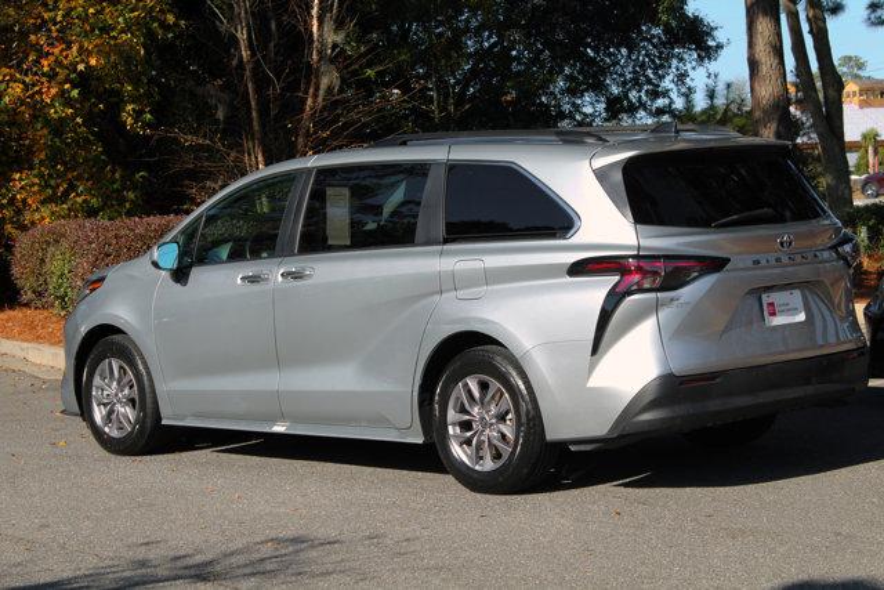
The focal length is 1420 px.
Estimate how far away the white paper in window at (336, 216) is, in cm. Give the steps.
Endpoints: (338, 186), (338, 246)
True size ~ 33.3 cm
Size in the image = 246 - 186 = 60 px
Depth = focal length * true size / size in the image = 1420 * 33.3 / 60 = 788.1 cm
